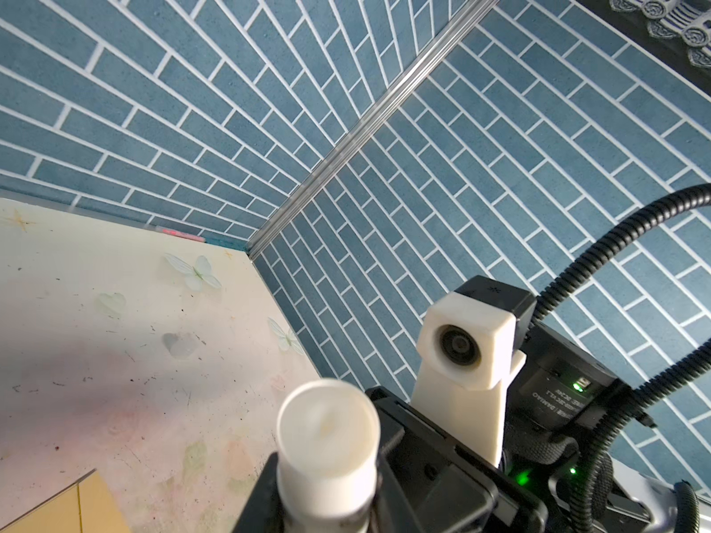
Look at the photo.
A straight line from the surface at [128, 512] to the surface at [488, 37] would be 37 in long.
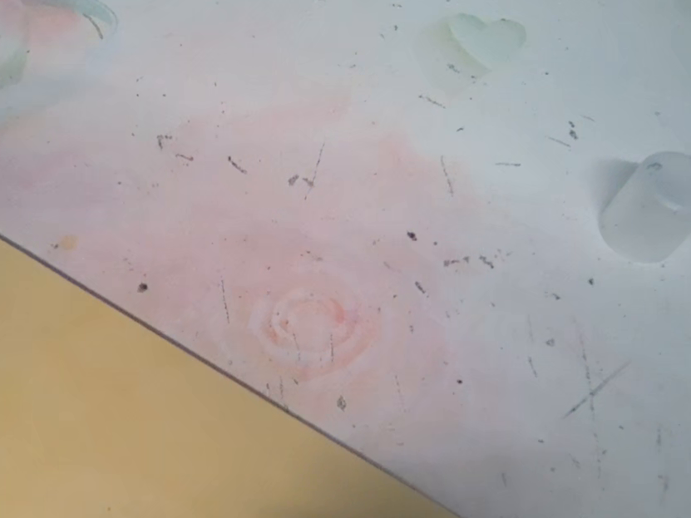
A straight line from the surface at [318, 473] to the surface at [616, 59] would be 9 in long.
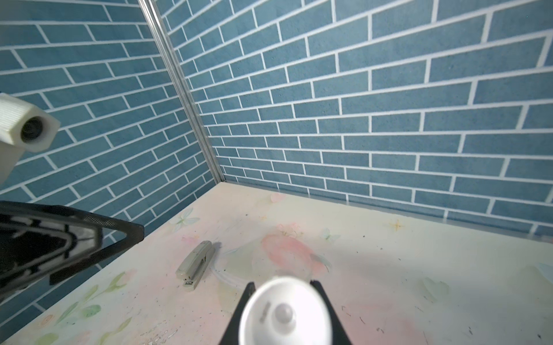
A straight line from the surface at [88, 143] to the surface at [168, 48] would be 15 in long.
